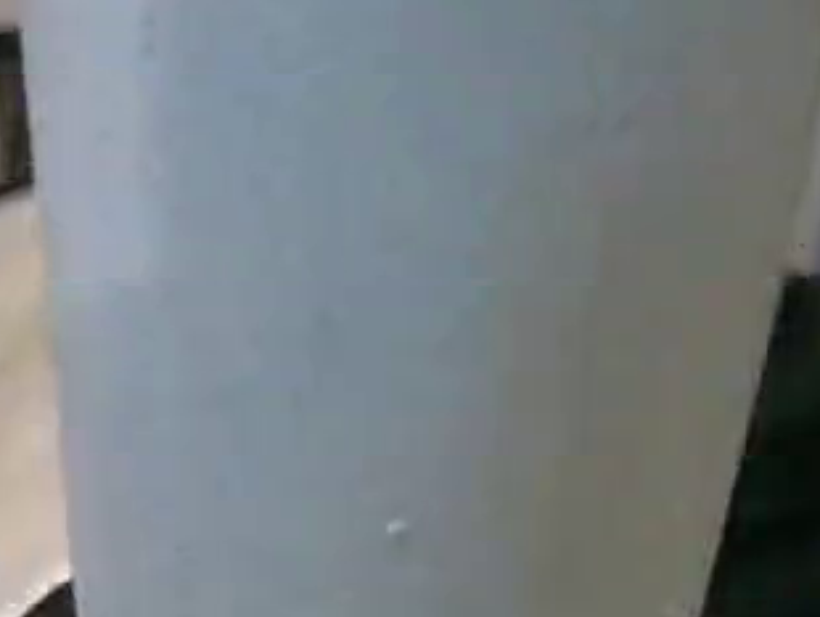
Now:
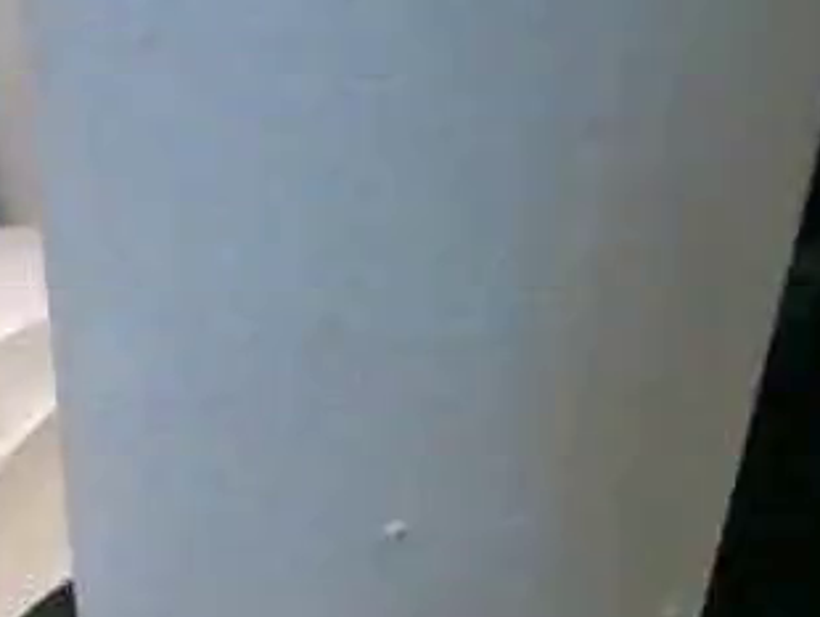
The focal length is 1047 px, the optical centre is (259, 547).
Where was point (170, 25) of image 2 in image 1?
moved
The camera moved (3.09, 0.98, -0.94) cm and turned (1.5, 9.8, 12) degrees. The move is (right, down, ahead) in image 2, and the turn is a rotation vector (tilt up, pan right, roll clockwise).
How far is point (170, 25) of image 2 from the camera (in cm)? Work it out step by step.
Match in image 1: it moved, so can't triangulate
Estimated depth: about 4.5 cm
